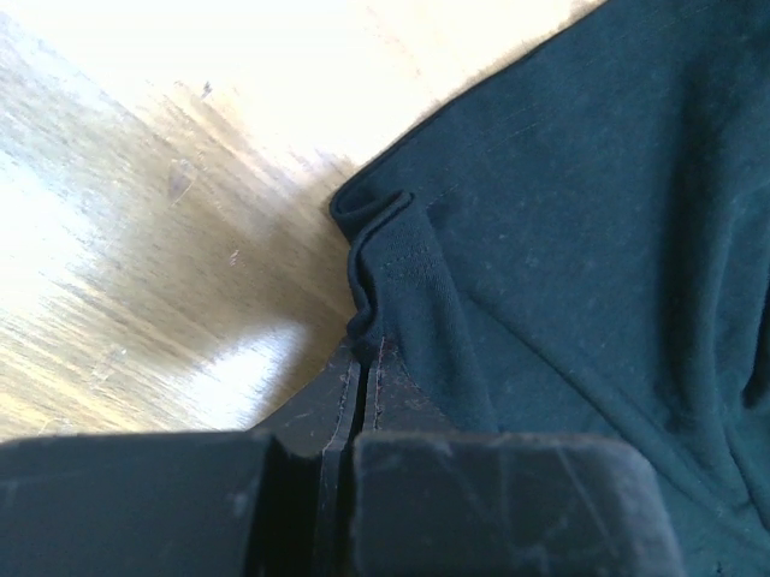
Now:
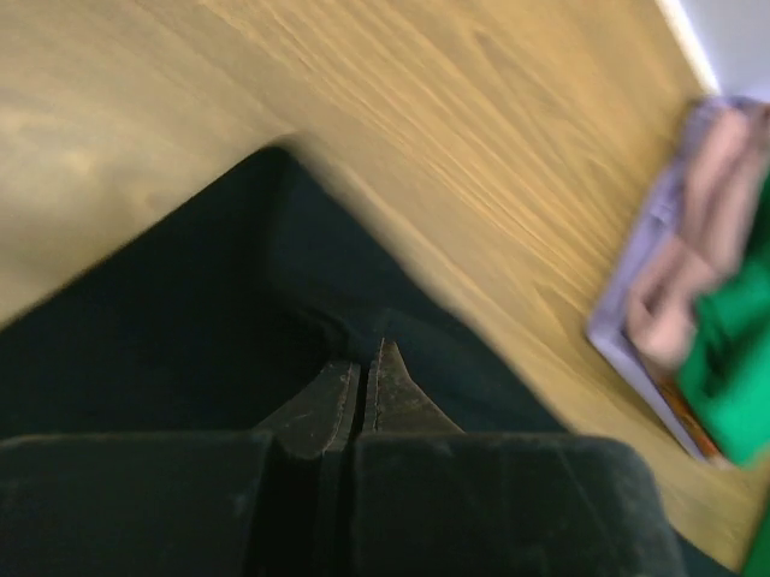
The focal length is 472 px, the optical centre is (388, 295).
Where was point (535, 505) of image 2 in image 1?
on the gripper
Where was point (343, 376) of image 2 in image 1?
on the gripper
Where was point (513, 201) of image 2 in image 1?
out of view
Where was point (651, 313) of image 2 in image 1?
out of view
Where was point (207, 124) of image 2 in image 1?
out of view
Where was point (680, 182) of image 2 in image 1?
out of view
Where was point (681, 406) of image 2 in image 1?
out of view
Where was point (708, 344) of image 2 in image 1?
out of view
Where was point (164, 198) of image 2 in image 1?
out of view
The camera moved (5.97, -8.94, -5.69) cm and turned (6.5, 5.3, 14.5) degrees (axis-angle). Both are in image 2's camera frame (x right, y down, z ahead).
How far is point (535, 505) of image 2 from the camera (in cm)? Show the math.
In image 1: it moves with the camera, so can't triangulate
Depth by eye: about 3.1 cm
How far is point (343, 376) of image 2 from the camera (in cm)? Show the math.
In image 1: it moves with the camera, so can't triangulate
Depth by eye: about 10.6 cm
